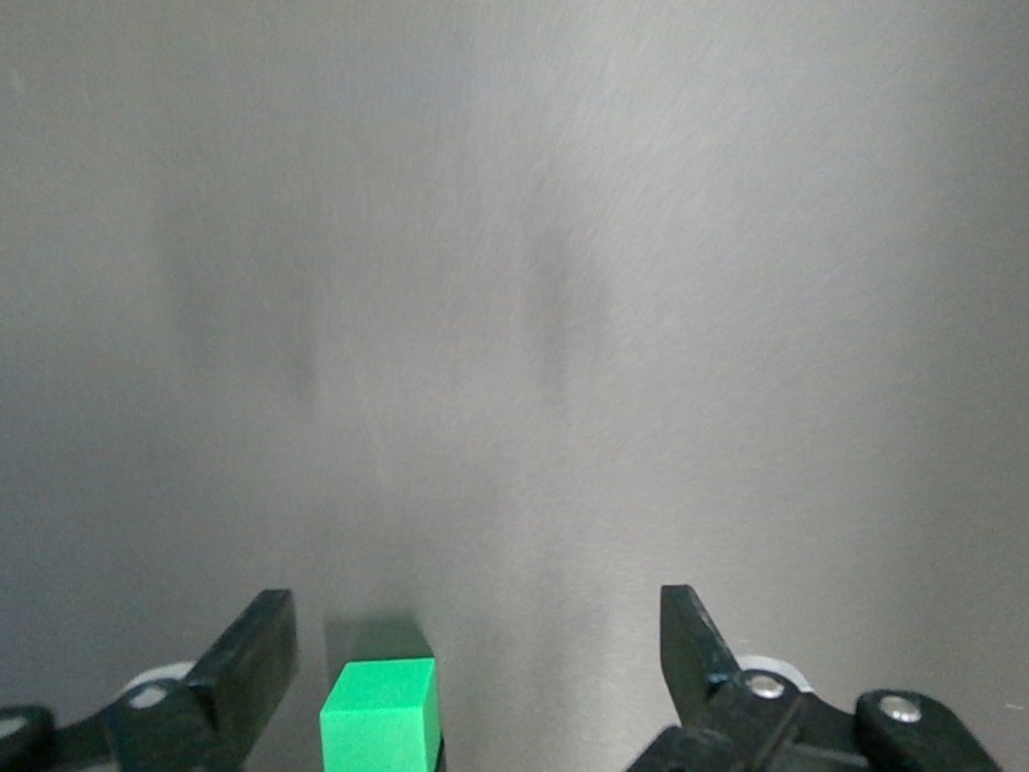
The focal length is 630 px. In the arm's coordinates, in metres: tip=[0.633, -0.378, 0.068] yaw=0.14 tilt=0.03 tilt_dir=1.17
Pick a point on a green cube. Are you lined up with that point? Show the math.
Green cube: pixel (380, 711)
Spot straight below the gripper: (490, 542)
Error right in the image ≈ -0.036 m
Error up in the image ≈ -0.046 m
Image right, in the arm's axes = (cos(yaw), sin(yaw)) = (cos(0.14), sin(0.14)) = (0.990, 0.140)
Image up, in the arm's axes = (-sin(yaw), cos(yaw)) = (-0.140, 0.990)
Move = error right · image right + error up · image up = -0.036 · (0.990, 0.140) + (-0.046) · (-0.140, 0.990) = (-0.029, -0.051) m
Goal = tip + move = (0.633, -0.378) + (-0.029, -0.051) = (0.604, -0.429) m
Length of the move = √((-0.029)² + (-0.051)²) = 0.059 m
Lined up (within 0.02 m)? 0.059 ≥ 0.02, so no
